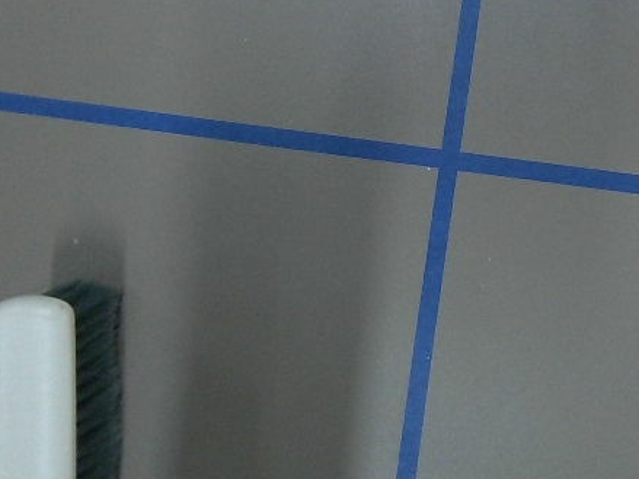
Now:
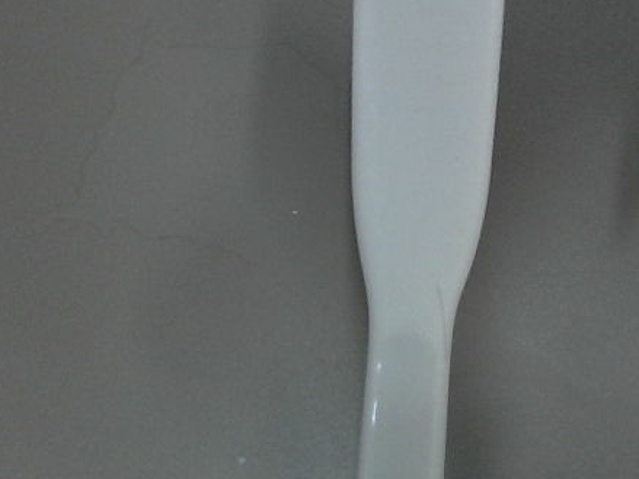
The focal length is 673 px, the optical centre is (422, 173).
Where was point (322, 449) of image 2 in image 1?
out of view
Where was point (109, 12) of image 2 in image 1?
out of view
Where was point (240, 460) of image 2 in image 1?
out of view
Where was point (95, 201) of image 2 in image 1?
out of view
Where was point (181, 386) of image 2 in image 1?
out of view
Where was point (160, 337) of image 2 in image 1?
out of view
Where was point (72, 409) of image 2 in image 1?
out of view
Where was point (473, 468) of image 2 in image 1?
out of view
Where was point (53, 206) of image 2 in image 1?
out of view
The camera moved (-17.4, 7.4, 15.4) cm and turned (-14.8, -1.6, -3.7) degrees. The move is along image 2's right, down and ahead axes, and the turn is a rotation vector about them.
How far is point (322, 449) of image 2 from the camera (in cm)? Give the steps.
In image 1: out of view, so can't triangulate
Depth by eye ≈ 25.8 cm
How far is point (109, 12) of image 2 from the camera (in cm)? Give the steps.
In image 1: out of view, so can't triangulate
Depth by eye ≈ 22.7 cm
